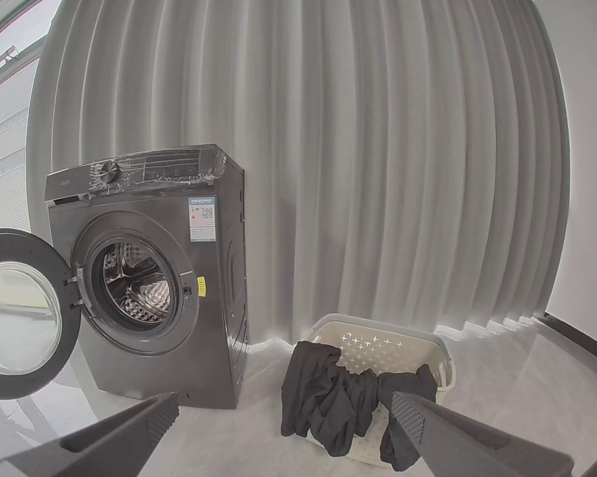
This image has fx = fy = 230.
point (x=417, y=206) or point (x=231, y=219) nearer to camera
Point (x=231, y=219)

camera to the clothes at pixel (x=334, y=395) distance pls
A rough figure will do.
Approximately 432 millimetres

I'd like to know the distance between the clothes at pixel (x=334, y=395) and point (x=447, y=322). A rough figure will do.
Approximately 1157 millimetres

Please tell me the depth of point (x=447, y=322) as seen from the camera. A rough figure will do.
Approximately 1218 millimetres

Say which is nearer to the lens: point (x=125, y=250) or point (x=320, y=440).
Point (x=320, y=440)

